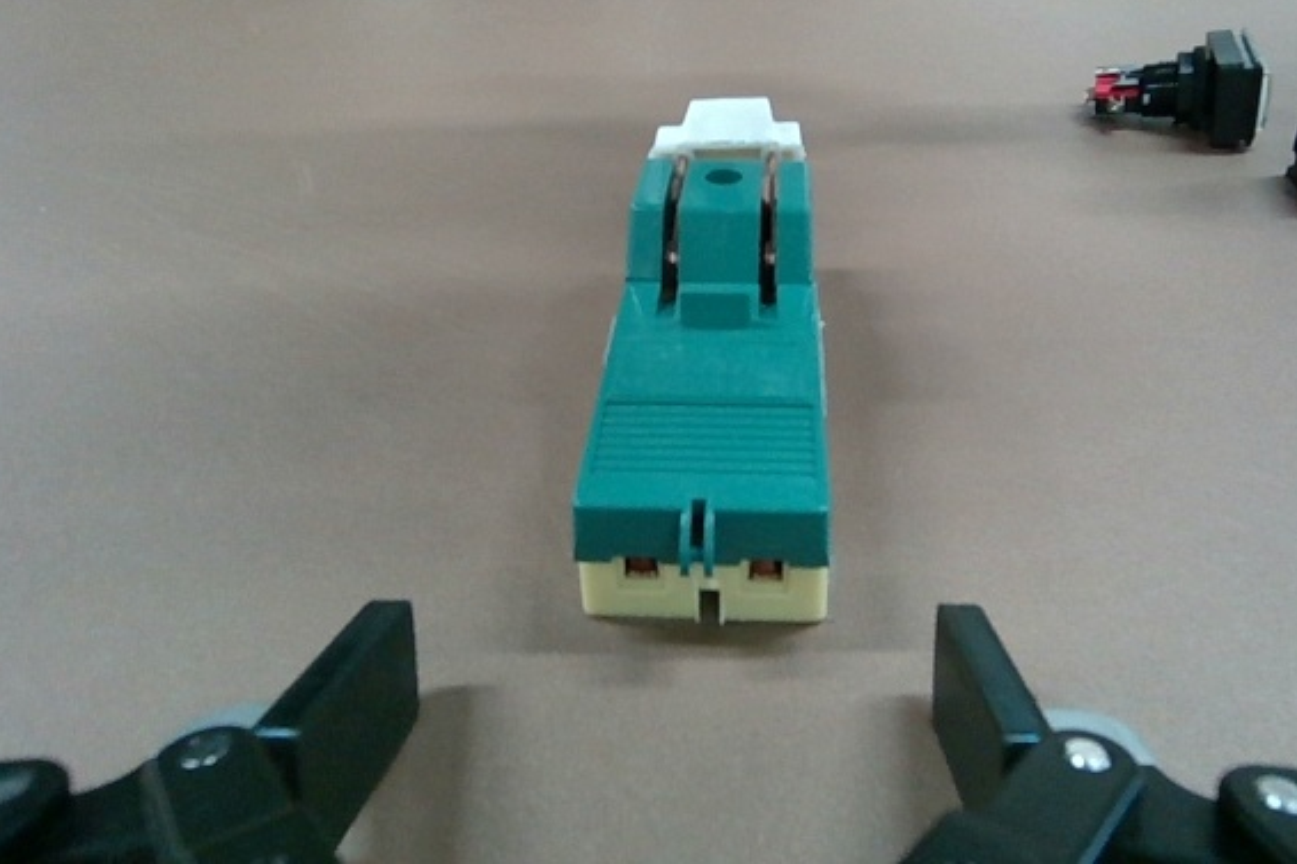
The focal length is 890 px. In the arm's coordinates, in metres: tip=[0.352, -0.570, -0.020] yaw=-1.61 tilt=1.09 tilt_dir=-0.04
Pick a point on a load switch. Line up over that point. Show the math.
Load switch: at (702, 383)
Where the gripper would land: (677, 659)
Offset right in the picture ~ 0.005 m
Offset up in the picture ~ 0.031 m
Picture right, in the arm's axes = (cos(yaw), sin(yaw)) = (cos(-1.61), sin(-1.61)) = (-0.039, -0.999)
Picture up, in the arm's axes = (-sin(yaw), cos(yaw)) = (0.999, -0.039)
Move = offset right * picture right + offset up * picture up = 0.005 * (-0.039, -0.999) + 0.031 * (0.999, -0.039) = (0.031, -0.006) m
Goal = tip + move = (0.352, -0.570) + (0.031, -0.006) = (0.383, -0.576) m
Length of the move = sqrt(0.031**2 + (-0.006)**2) = 0.032 m
Lined up before the move (within 0.02 m)? 0.032 >= 0.02, so no
